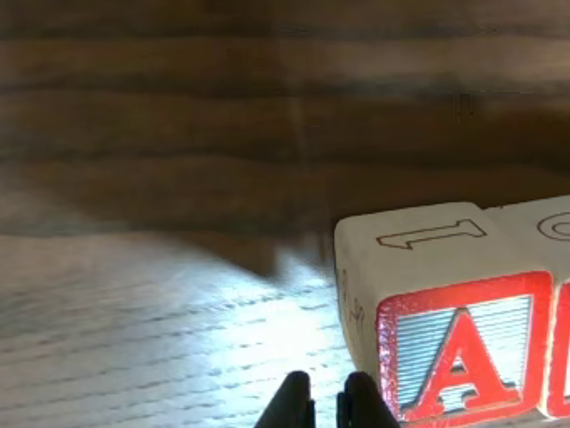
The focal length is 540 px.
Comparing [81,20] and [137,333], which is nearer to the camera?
[81,20]

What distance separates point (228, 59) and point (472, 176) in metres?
0.053

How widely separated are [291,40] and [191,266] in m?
0.047

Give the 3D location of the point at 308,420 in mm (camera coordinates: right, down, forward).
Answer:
(4, 32, 85)

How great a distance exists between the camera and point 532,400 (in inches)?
3.63

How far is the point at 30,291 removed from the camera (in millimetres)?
107

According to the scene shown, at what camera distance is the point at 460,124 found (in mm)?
104

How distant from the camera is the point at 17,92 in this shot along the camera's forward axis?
93 millimetres

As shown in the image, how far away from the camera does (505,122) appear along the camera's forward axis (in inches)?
4.11

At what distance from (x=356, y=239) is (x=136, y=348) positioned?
52mm

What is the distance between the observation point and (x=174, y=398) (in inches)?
4.77

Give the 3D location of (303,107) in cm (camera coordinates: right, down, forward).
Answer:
(0.4, -1.9, 9.9)

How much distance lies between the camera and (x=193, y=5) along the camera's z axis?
9.1 cm

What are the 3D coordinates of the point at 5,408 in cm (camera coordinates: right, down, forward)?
(-5.8, 4.1, 11.7)

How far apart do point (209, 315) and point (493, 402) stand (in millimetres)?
57

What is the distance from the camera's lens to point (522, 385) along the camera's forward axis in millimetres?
91

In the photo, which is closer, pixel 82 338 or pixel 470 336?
pixel 470 336

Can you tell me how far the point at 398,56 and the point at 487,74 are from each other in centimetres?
1.8

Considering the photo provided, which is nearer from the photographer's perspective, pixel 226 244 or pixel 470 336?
pixel 470 336

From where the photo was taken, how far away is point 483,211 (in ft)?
0.358

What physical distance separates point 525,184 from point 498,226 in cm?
1.4
